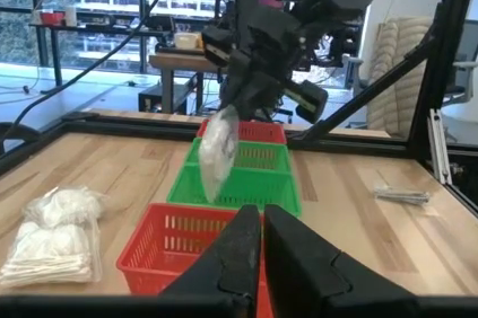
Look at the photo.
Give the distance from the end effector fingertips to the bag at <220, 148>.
about 28.7 centimetres
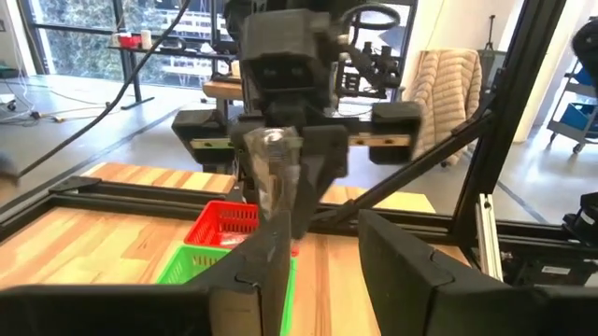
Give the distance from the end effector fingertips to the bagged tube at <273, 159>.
about 8.4 centimetres
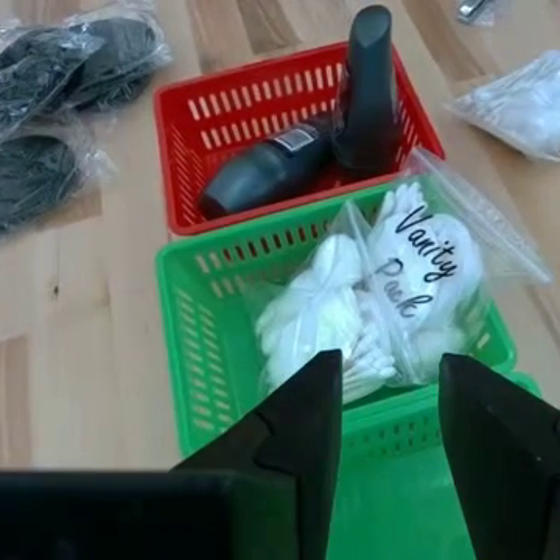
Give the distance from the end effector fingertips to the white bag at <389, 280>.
about 13.5 centimetres
